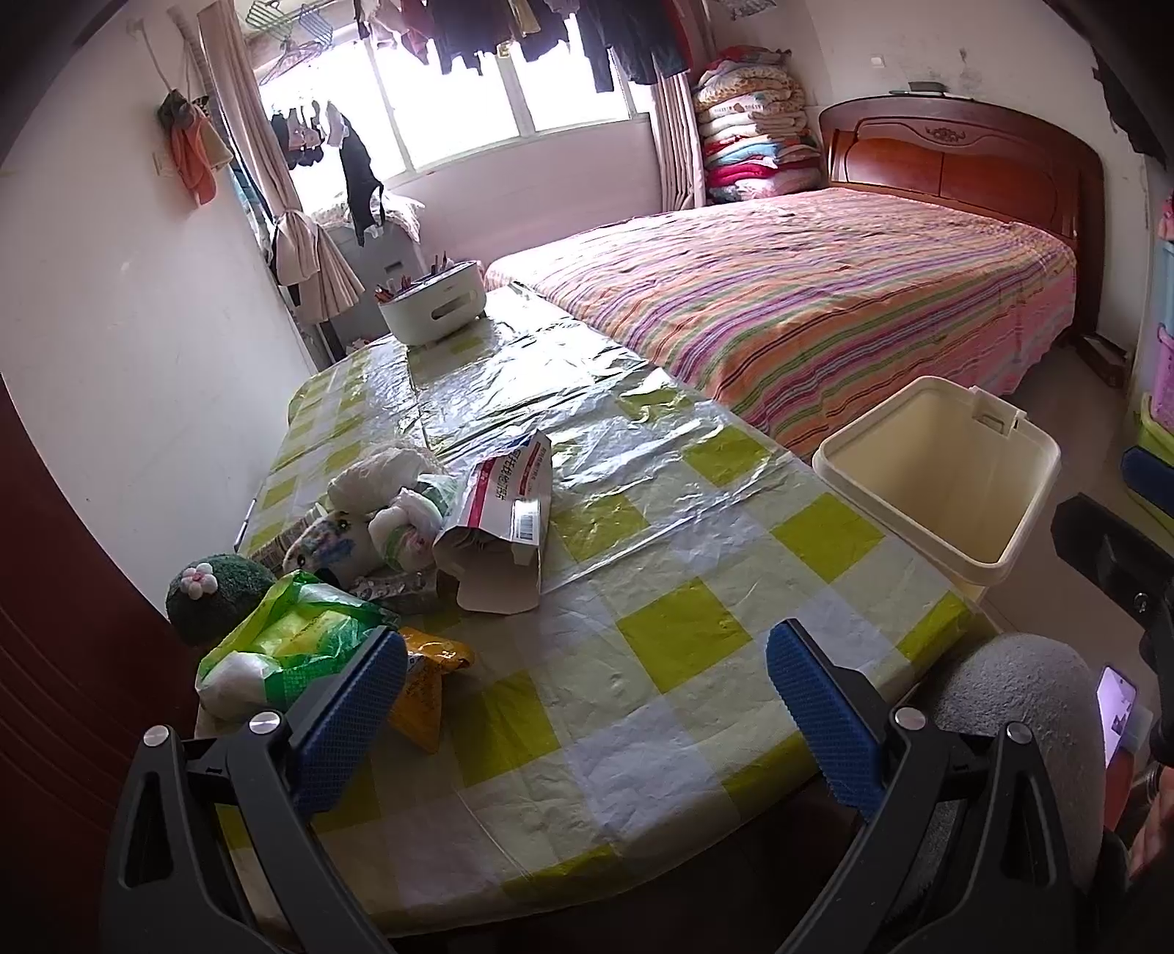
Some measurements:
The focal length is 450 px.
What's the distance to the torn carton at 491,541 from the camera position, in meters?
around 0.279 m
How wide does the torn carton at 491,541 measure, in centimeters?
around 6.3 cm
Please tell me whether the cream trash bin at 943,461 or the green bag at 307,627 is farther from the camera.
the cream trash bin
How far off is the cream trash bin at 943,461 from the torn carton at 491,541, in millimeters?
around 434 mm
